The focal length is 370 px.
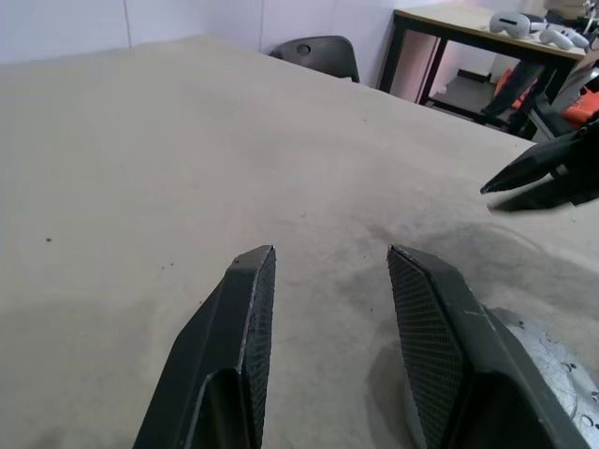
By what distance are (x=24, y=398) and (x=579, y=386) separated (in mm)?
264

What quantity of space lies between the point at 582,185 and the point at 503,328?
21.8cm

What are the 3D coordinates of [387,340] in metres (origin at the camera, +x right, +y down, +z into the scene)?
(0.053, 0.068, 0.228)

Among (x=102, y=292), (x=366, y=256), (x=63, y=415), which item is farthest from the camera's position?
(x=366, y=256)

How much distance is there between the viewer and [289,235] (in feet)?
0.960

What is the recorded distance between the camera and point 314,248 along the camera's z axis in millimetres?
285

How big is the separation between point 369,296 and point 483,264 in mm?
116

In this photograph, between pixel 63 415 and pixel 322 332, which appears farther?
pixel 322 332

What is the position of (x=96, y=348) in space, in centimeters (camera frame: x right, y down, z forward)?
(-10.9, 6.3, 19.5)

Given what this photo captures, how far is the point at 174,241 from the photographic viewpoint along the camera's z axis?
266mm

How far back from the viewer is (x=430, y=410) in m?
0.075

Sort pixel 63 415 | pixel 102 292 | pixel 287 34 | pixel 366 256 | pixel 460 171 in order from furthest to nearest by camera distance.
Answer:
pixel 287 34
pixel 460 171
pixel 366 256
pixel 102 292
pixel 63 415

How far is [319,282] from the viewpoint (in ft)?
0.847

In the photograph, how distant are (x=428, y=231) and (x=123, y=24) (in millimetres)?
574

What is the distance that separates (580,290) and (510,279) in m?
0.060

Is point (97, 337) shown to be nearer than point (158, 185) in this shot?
Yes

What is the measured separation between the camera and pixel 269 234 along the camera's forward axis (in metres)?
0.290

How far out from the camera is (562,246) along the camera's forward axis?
34.3 centimetres

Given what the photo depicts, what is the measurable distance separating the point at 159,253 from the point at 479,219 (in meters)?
0.293

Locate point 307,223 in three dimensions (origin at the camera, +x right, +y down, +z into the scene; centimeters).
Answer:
(0.5, -0.6, 30.9)

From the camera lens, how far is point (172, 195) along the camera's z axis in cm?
31.0

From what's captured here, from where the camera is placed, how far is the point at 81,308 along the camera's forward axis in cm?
21.2
